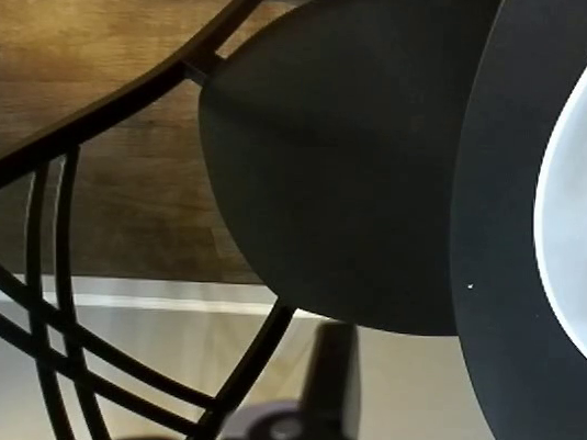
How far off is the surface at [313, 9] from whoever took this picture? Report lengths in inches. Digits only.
34.8

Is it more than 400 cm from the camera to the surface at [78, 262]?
No

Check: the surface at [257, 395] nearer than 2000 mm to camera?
Yes

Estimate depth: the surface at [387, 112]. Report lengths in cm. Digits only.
90.6

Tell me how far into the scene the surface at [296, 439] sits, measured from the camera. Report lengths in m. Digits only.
0.113

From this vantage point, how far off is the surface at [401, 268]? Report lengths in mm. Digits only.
1013

